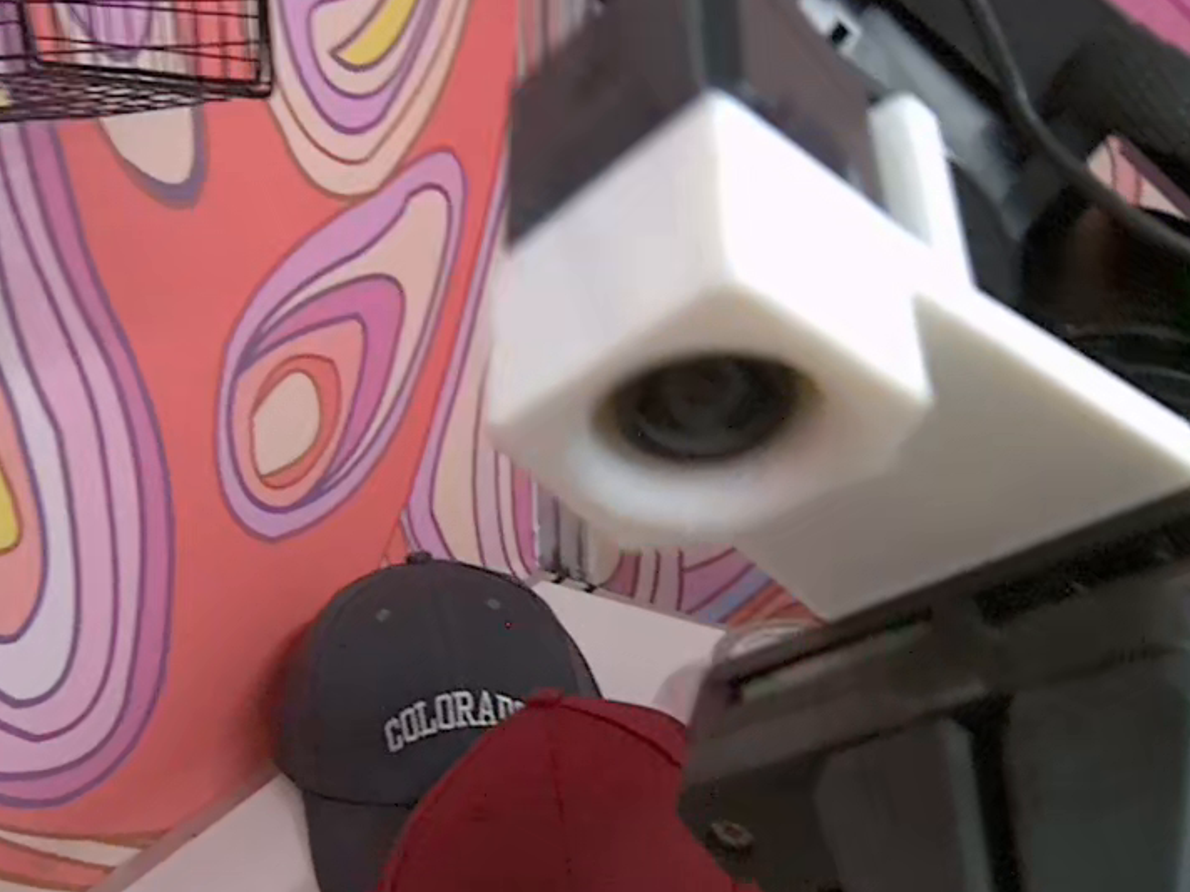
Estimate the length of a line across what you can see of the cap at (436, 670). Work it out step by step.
Actual size: about 16.6 cm
Edge pixels: (305, 798), (525, 586)
Size in the image = sqrt((525 - 305)^2 + (798 - 586)^2) = 306 px
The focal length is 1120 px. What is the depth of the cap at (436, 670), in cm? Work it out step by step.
Depth = focal length * actual size / size in the image = 1120 * 16.6 / 306 = 60.8 cm
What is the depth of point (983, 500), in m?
0.133
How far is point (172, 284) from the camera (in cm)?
61.0
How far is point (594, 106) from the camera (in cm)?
11.3
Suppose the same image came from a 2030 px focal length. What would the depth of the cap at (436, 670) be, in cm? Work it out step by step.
Depth = focal length * actual size / size in the image = 2030 * 16.6 / 306 = 110.1 cm
